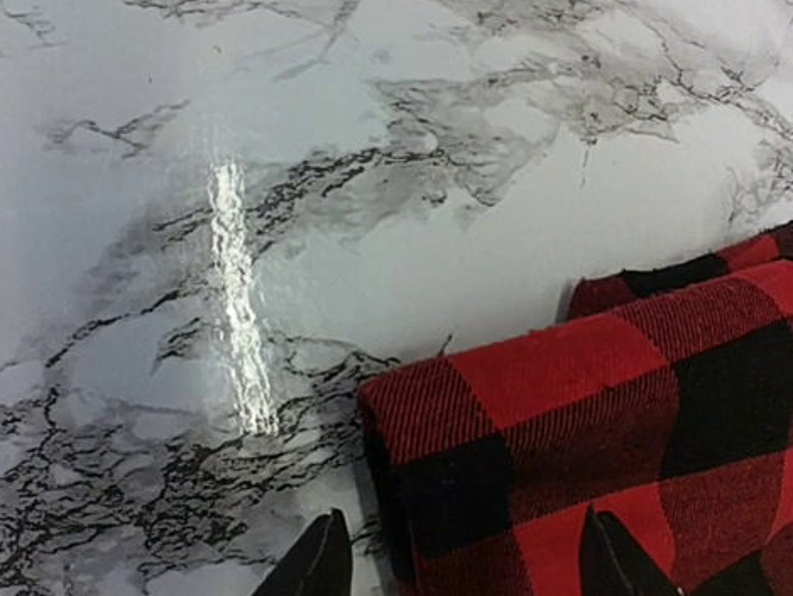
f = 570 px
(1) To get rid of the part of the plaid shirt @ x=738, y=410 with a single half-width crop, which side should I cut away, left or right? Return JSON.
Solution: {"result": "right"}
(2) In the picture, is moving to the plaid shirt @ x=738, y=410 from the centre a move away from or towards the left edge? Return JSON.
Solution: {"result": "away from"}
